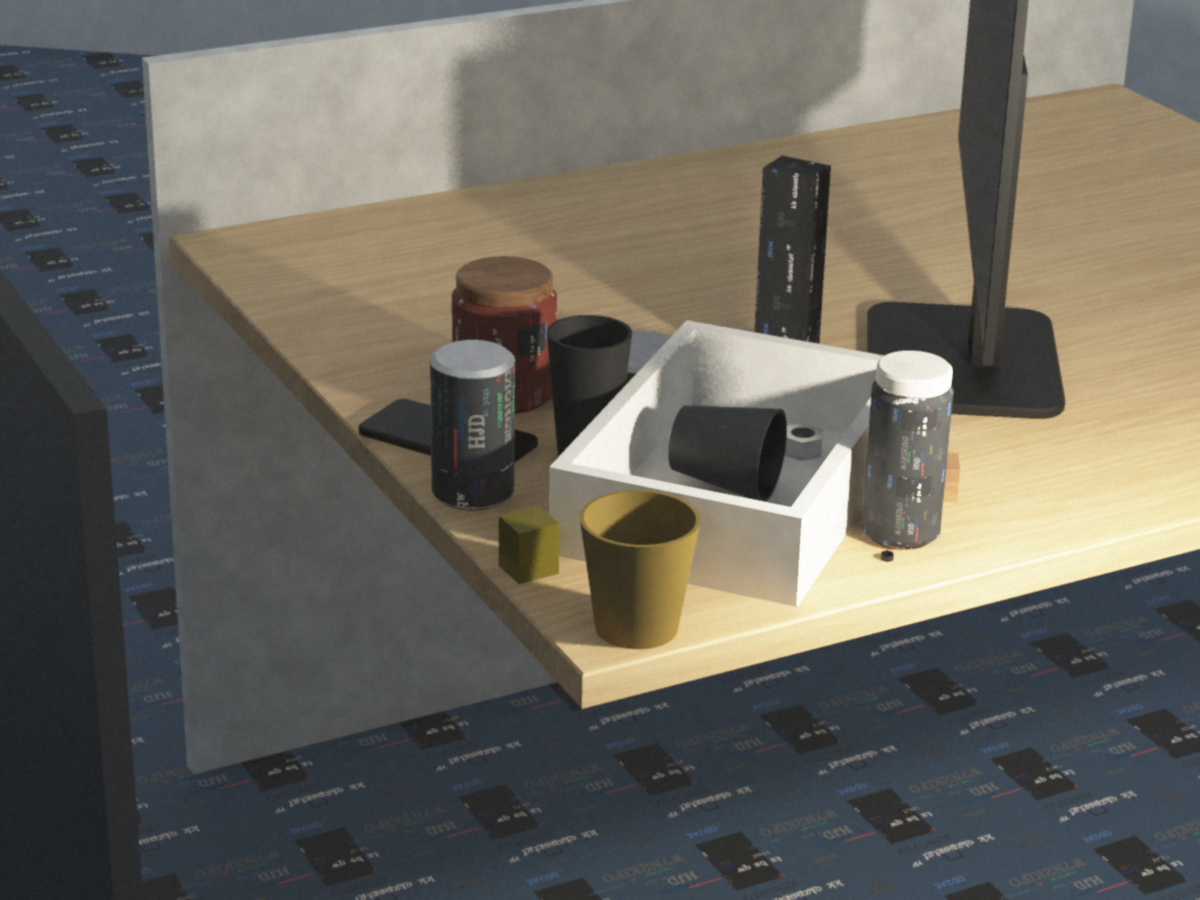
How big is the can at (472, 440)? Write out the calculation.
Actual span ≈ 13.4 cm
Edge pixels: (472, 340), (472, 510)
Apparent span = 510 − 340 = 170 px
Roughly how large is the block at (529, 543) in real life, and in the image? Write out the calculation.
Actual span ≈ 5.5 cm
Edge pixels: (529, 508), (529, 581)
Apparent span = 581 − 508 = 73 px
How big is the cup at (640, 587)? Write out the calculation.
Actual span ≈ 11.6 cm
Edge pixels: (640, 490), (640, 648)
Apparent span = 648 − 490 = 158 px
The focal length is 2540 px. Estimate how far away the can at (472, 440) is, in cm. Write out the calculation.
Depth = focal length × actual span / apparent span = 2540 × 13.4 / 170 = 200.2 cm
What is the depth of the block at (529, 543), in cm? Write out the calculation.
Depth = focal length × actual span / apparent span = 2540 × 5.5 / 73 = 191.4 cm
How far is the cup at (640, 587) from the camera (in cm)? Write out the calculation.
Depth = focal length × actual span / apparent span = 2540 × 11.6 / 158 = 186.5 cm
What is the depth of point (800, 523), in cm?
185.7
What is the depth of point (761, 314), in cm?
221.7
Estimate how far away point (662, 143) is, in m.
2.738
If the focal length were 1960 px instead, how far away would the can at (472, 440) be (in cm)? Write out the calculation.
Depth = focal length × actual span / apparent span = 1960 × 13.4 / 170 = 154.5 cm
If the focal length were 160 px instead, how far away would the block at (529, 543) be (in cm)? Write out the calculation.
Depth = focal length × actual span / apparent span = 160 × 5.5 / 73 = 12.1 cm
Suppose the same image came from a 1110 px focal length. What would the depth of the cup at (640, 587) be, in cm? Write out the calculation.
Depth = focal length × actual span / apparent span = 1110 × 11.6 / 158 = 81.5 cm
